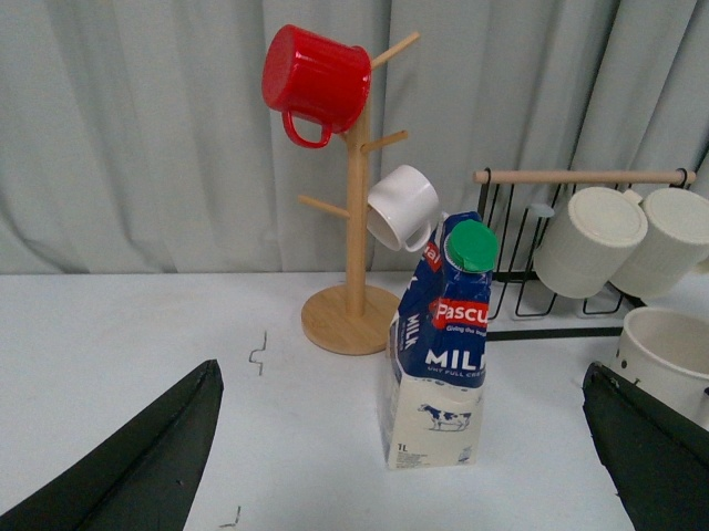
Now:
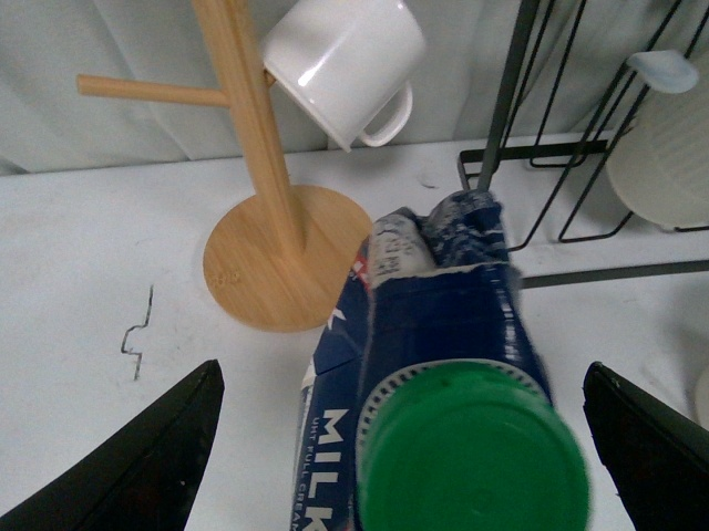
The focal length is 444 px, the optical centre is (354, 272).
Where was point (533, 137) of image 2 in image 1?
[495, 269]
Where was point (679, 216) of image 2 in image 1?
[571, 287]
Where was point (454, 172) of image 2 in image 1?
hidden
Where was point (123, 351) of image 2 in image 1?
[250, 361]
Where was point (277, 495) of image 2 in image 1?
[356, 430]
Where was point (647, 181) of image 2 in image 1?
[551, 268]
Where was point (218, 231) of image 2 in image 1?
[309, 303]
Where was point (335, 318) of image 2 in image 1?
[412, 281]
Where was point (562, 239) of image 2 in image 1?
[517, 314]
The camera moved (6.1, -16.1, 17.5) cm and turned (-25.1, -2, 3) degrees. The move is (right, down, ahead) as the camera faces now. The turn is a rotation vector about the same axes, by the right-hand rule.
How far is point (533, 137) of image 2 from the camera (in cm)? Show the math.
Same point in image 1: (495, 269)
Lens distortion: small
With the camera's turn undone = (495, 269) rotated by (25.1, 2, -3) degrees = (524, 50)
Disparity in y = 50 - 137 = -87 px
Pixels from centre = 50 - 272 = -222 px
Depth = (focal length · move down - pixels from centre · move ahead) / disparity = (444 · (-16.1) - (-222) · 17.5) / (-87) = (-7148.4 - (-3885)) / (-87) = -3263.4 / (-87) = 37.5 cm
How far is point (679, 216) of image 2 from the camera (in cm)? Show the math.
Same point in image 1: (571, 287)
Lens distortion: small
With the camera's turn undone = (571, 287) rotated by (25.1, 2, -3) degrees = (607, 66)
Disparity in y = 66 - 216 = -150 px
Pixels from centre = 66 - 272 = -206 px
Depth = (focal length · move down - pixels from centre · move ahead) / disparity = (444 · (-16.1) - (-206) · 17.5) / (-150) = (-7148.4 - (-3605)) / (-150) = -3543.4 / (-150) = 23.6 cm
